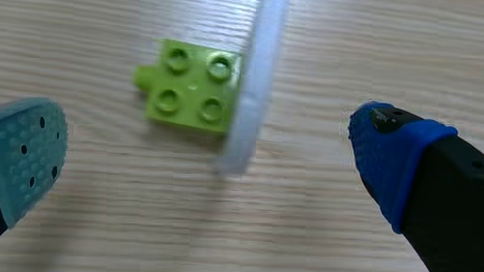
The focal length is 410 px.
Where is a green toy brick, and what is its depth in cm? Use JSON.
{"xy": [192, 82], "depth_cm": 15.6}
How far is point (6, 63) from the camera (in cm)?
17.2
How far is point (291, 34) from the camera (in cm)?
18.9
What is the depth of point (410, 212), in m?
0.10
